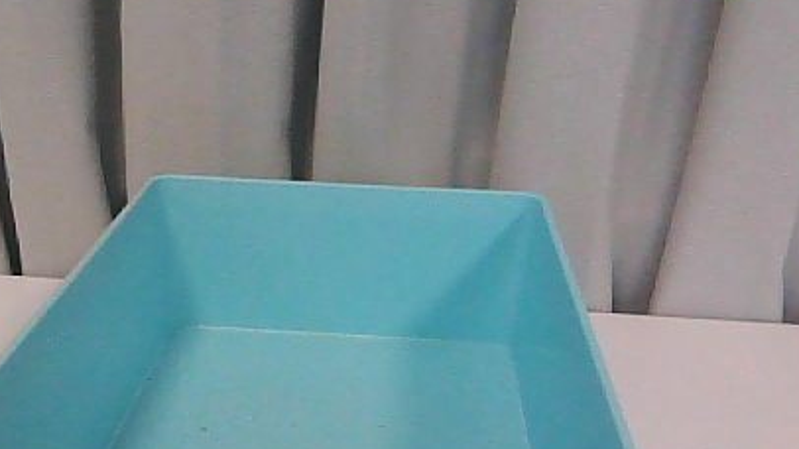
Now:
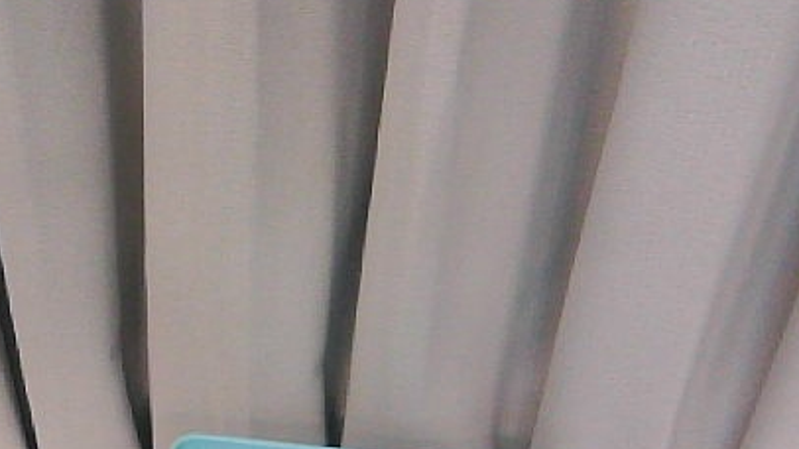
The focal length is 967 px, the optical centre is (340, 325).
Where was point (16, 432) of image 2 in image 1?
out of view
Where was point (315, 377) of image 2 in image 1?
[282, 145]
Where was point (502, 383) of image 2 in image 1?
[456, 147]
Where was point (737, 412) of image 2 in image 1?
[672, 163]
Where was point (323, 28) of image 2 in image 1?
out of view
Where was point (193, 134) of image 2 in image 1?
out of view
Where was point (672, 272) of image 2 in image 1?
out of view
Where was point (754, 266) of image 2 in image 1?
out of view
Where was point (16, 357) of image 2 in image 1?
out of view
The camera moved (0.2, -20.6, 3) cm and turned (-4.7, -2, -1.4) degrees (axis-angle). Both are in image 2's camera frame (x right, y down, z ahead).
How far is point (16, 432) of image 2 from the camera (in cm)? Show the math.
Match in image 1: out of view, so can't triangulate
Estimated depth ≈ 66.5 cm
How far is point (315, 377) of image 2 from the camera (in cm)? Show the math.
Match in image 1: (282, 145)
Lens distortion: small
With the camera's turn undone = (282, 145) rotated by (4.7, 2, 1.4) degrees = (321, 61)
Shift in y = 61 - 377 = -316 px
Pixels from centre = 61 - 325 = -264 px
Depth = (focal length × move down - pixels from centre × move ahead) / shift = (967 × (-20.6) - (-264) × 3) / (-316) = (-19920.2 - (-792)) / (-316) = -19128.2 / (-316) = 60.5 cm
